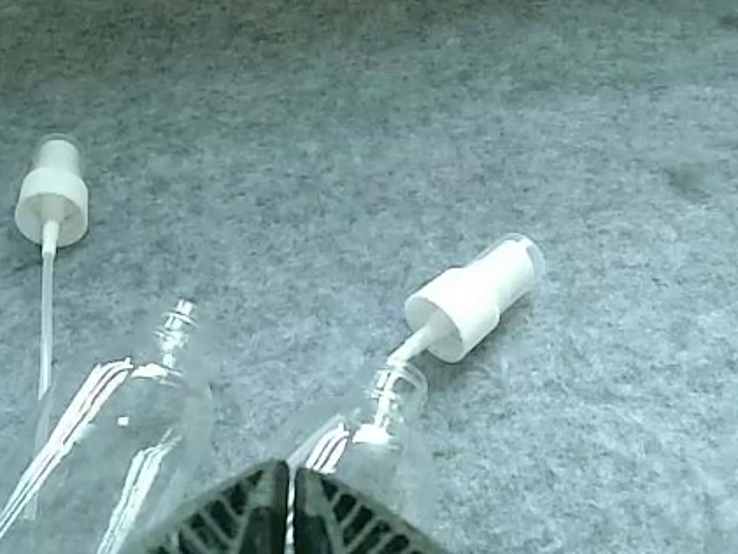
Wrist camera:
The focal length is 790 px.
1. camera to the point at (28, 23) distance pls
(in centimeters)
Approximately 37.1 cm
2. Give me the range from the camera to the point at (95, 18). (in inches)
Approximately 14.6 in
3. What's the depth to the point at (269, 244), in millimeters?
Approximately 267 mm
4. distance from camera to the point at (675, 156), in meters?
Approximately 0.290 m
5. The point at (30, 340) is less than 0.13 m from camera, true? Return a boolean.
False
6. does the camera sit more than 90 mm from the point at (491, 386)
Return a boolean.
True
